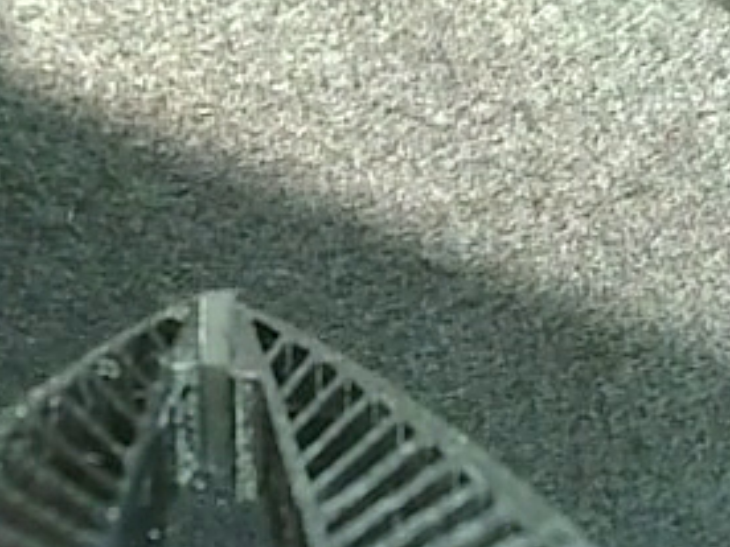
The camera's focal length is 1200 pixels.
What is the distance between the camera and the surface at <93, 146>?
Options: 16.1 cm | 3.8 cm | 7.9 cm | 1.9 cm
16.1 cm
What's the camera depth reading for the surface at <694, 51>?
Options: 16.7 cm | 7.7 cm | 36.4 cm
16.7 cm
Report the depth value at the surface at <19, 101>.
Options: 57.6 cm | 16.0 cm | 30.3 cm | 109.2 cm
16.0 cm
Is the surface at <302, 447> nearer to the camera than the surface at <633, 165>, or the other way round?
Options: the surface at <302, 447> | the surface at <633, 165>
the surface at <302, 447>
please estimate depth for the surface at <30, 463>
Options: 10.2 cm | 22.3 cm
10.2 cm
Tell me the distance between the camera and the surface at <379, 149>.
Options: 8.3 cm | 32.3 cm | 16.4 cm
16.4 cm
Please estimate how far the surface at <633, 165> lies from the surface at <93, 146>.
Options: 11.2 cm | 7.4 cm
7.4 cm
If you measured straight from the surface at <30, 463> to the surface at <19, 101> with a ruler, what would you get?
Options: 7.2 cm | 10.5 cm | 4.9 cm
7.2 cm
